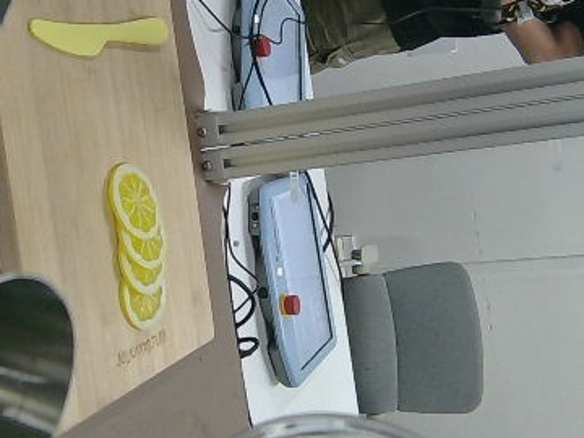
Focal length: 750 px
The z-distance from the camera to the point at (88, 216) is 0.510 m.
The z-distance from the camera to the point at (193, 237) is 0.648 m.
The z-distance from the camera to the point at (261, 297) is 1.064 m.
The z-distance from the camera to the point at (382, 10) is 1.596 m.
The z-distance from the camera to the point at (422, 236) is 2.631 m.
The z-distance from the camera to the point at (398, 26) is 1.611 m.
